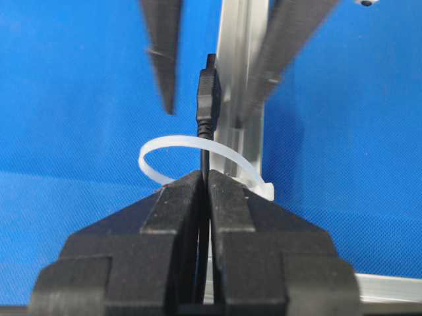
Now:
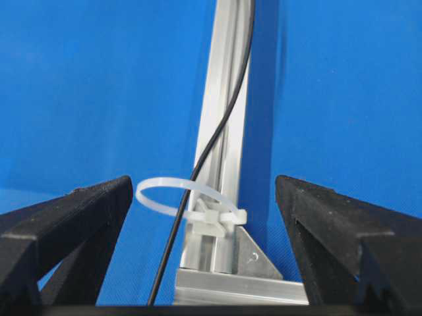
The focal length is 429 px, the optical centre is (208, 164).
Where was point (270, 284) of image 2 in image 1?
hidden
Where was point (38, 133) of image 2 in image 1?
[23, 108]
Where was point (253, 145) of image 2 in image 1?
[273, 117]
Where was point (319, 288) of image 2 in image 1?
on the gripper
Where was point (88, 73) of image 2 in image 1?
[81, 41]
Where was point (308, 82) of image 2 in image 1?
[333, 48]
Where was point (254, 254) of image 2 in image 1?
hidden
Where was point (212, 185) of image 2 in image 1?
hidden
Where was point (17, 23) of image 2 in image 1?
out of view
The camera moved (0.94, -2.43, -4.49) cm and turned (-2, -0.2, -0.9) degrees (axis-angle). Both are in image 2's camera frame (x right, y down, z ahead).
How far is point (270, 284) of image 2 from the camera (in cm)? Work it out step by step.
In image 1: hidden, so can't triangulate
Estimated depth: about 23.9 cm
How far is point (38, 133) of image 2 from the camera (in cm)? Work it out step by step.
In image 1: (23, 108)
Lens distortion: small
Corrected for the turn = (23, 108) rotated by (2, 0.2, 0.9) degrees = (25, 90)
Shift in y = 90 - 133 = -43 px
Pixels from centre = 90 - 164 = -74 px
Depth = (focal length * move down - pixels from centre * move ahead) / shift = (429 * (-2.43) - (-74) * (-4.49)) / (-43) = (-1042.47 - 332.26) / (-43) = -1374.73 / (-43) = 32.0 cm
